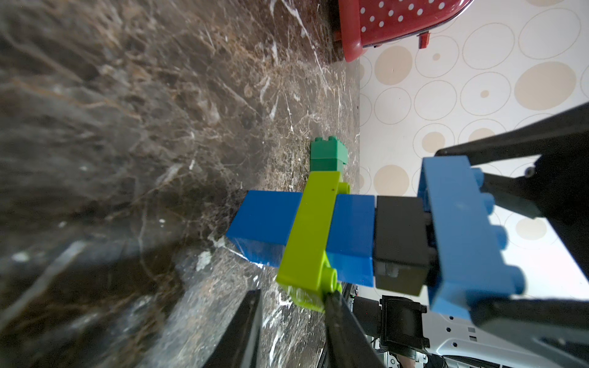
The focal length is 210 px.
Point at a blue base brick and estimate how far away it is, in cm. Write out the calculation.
Location: (263, 223)
Endpoints: (249, 260), (272, 191)
Span in pixels = √((272 - 249)² + (260 - 191)²) = 73 px
Actual span ≈ 4.1 cm
Depth = focal length × actual span / span in pixels = 210 × 4.1 / 73 = 11.8 cm
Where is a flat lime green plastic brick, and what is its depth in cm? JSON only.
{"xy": [311, 232], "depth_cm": 9.9}
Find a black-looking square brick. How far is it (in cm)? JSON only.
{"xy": [402, 241], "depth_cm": 8.4}
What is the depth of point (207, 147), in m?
0.103
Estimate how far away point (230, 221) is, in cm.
12.0
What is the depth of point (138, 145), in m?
0.075
